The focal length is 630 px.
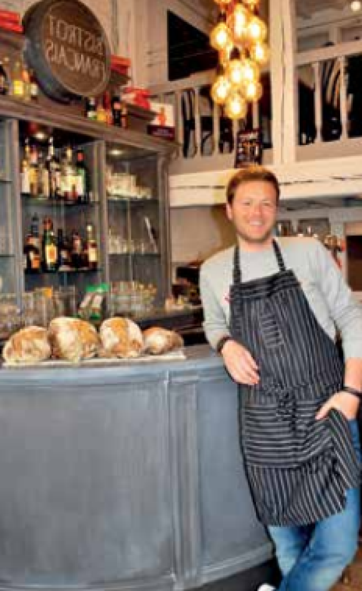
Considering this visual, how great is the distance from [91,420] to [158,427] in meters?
0.22

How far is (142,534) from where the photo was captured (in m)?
2.06

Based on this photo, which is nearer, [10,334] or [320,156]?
[10,334]

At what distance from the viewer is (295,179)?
189 inches

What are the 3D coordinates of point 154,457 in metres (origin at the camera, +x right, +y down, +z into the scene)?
(-0.09, 0.53, 2.05)

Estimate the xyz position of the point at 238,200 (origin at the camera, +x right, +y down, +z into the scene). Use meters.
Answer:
(0.18, -0.30, 1.99)

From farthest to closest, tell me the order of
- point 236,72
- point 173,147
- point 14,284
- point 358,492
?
point 173,147 → point 14,284 → point 236,72 → point 358,492

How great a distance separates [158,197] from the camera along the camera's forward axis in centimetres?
505

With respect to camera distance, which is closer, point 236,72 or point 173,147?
point 236,72

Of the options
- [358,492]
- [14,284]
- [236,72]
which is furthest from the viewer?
[14,284]

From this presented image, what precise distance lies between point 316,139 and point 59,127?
7.54ft

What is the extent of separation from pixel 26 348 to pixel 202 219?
4.82 metres

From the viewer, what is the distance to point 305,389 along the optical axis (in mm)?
1888

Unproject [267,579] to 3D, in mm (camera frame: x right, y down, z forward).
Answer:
(316, 1041, 2309)

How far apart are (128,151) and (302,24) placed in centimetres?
401

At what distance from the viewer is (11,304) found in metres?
3.70

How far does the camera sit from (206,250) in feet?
22.0

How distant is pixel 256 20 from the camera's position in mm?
3141

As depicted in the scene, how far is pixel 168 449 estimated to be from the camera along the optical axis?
2051 millimetres

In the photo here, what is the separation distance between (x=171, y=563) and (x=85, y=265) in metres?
2.64

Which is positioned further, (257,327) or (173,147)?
(173,147)

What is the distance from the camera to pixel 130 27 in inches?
223

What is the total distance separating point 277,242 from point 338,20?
6366mm
